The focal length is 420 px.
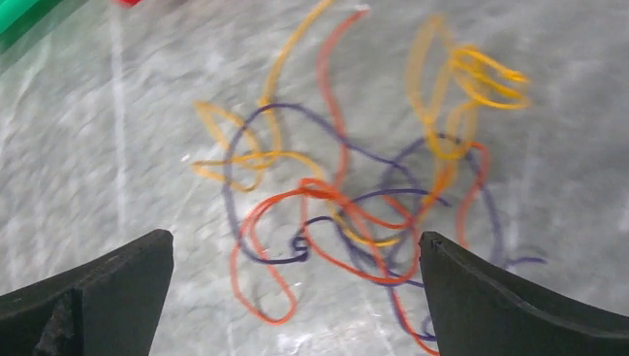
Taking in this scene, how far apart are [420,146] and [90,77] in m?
0.210

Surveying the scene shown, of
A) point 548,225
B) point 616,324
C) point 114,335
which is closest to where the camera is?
point 616,324

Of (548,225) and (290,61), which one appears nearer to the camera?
(548,225)

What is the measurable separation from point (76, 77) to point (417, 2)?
0.710ft

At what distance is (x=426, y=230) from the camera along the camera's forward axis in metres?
0.211

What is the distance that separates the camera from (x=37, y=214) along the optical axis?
292 millimetres

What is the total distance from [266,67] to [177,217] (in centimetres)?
10.5

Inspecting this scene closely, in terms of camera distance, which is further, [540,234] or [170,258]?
[540,234]

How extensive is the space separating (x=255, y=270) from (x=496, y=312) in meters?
0.174

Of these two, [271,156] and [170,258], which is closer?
[170,258]

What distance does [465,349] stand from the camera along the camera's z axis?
104mm

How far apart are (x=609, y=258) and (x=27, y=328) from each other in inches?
8.51

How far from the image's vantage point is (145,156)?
259 millimetres

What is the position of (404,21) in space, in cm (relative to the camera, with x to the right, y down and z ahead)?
(4.4, -7.6, 20.6)

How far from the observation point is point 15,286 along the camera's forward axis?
0.305 meters

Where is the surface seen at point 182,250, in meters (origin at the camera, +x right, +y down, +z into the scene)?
(-0.081, 0.045, 0.257)

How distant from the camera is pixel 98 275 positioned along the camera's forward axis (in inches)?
3.85

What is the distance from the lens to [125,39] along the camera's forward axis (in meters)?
0.257

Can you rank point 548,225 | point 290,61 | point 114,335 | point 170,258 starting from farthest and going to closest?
point 290,61, point 548,225, point 170,258, point 114,335

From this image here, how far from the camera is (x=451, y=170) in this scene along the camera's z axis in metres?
0.205

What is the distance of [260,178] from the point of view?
0.776 ft

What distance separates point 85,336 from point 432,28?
0.188m

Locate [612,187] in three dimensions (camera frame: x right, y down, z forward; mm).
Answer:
(131, 4, 185)
